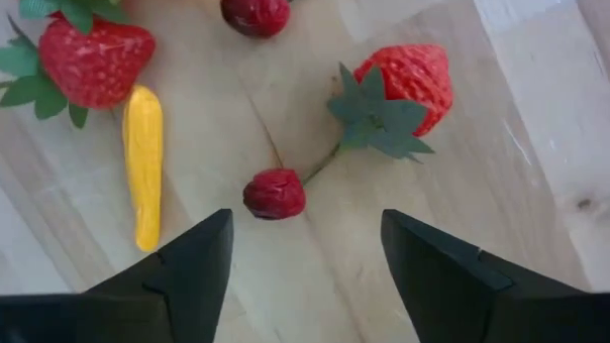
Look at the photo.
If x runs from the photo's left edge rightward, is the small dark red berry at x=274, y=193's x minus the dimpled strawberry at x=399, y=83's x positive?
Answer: no
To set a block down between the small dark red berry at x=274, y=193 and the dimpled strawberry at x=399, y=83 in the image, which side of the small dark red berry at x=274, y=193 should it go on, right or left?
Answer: right
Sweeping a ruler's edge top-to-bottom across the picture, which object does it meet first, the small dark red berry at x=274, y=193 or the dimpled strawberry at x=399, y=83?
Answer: the dimpled strawberry
